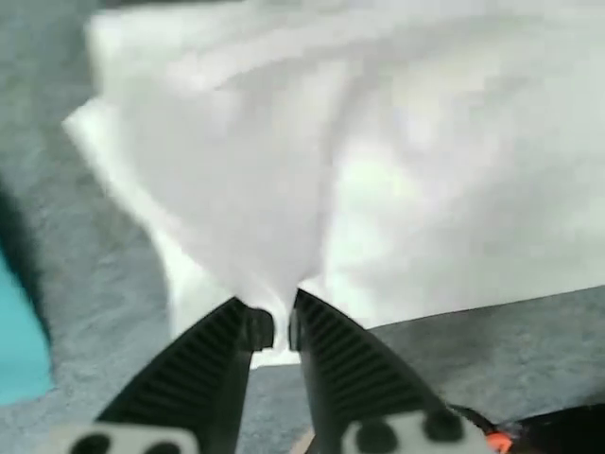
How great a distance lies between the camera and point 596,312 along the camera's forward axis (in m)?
0.216

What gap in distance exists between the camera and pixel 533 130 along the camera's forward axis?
157 mm

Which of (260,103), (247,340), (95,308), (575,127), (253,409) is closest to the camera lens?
(247,340)

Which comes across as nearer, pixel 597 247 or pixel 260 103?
pixel 260 103

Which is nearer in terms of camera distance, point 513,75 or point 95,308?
point 513,75

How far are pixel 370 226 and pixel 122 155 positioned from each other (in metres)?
0.092

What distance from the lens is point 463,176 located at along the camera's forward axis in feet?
0.515

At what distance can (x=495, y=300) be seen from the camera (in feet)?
0.665

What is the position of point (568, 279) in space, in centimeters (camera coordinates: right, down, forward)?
(12.5, 2.4, 20.0)

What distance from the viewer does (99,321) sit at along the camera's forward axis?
18.5 cm

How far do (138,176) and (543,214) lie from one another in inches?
6.26

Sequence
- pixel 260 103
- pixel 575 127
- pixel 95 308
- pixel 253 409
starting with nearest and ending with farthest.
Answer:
1. pixel 260 103
2. pixel 575 127
3. pixel 95 308
4. pixel 253 409

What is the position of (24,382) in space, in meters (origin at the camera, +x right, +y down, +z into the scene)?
(-0.121, 0.068, 0.187)

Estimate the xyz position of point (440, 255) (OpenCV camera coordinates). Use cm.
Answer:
(5.7, 1.1, 17.6)

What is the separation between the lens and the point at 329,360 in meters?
0.100

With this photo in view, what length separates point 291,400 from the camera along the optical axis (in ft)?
0.747

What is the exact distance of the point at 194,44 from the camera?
0.127m

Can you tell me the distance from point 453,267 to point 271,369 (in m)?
0.101

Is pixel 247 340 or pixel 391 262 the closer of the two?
pixel 247 340

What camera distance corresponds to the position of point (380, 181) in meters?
0.154

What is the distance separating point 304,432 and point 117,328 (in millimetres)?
123

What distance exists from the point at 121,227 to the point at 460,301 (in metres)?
0.151

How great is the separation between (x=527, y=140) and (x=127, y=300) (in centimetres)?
17.0
